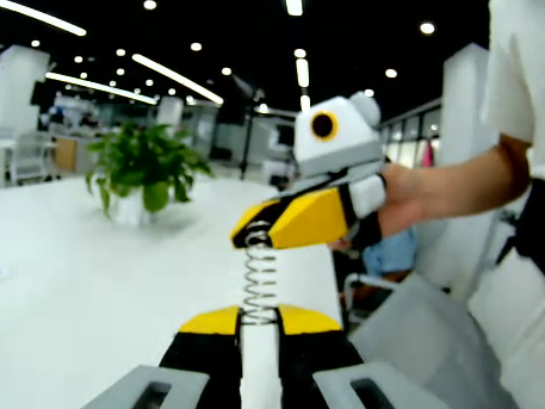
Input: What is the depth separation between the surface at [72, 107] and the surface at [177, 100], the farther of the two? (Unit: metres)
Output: 1.43
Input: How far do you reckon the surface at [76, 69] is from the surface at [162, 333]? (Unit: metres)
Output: 6.25
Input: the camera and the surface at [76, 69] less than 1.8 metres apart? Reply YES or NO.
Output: NO
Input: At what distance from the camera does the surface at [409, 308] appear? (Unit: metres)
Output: 0.30
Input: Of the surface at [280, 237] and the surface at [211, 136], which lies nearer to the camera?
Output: surface at [280, 237]
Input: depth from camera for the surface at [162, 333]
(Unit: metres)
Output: 0.31
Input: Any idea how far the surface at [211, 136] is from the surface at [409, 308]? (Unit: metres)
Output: 5.60
